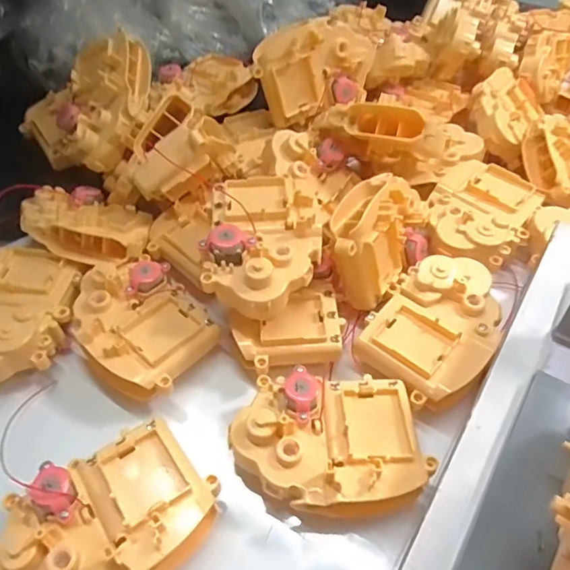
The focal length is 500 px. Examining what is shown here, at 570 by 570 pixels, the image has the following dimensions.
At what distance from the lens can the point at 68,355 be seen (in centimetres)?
32.9

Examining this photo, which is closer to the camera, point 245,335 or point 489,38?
point 245,335

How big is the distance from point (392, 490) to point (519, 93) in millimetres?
359

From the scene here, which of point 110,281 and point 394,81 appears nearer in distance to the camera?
point 110,281

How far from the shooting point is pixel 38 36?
0.411 metres

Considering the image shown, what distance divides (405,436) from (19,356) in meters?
0.224

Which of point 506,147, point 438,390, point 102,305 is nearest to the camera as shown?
point 438,390

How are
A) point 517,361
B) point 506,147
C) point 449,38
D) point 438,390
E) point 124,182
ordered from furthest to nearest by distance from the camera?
point 449,38, point 506,147, point 124,182, point 438,390, point 517,361

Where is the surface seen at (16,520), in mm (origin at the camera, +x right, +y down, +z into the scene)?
(-128, 113, 239)

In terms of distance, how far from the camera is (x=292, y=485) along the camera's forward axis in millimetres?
247

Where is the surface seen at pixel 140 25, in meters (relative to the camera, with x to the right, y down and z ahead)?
(-0.129, -0.231, 0.446)

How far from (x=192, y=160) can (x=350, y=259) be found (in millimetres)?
124

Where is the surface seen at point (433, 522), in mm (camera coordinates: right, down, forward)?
(59, 94, 197)

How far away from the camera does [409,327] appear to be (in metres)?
0.301

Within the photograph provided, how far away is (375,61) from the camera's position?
0.427 meters

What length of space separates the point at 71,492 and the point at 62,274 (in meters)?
0.148

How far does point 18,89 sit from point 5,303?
27.9 centimetres

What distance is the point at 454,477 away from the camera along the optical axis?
0.208 metres

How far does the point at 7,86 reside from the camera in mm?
474

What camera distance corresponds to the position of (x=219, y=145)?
13.33 inches

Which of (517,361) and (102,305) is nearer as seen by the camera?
(517,361)

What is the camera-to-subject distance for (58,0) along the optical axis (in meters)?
0.415

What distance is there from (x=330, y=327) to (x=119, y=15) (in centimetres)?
32.3
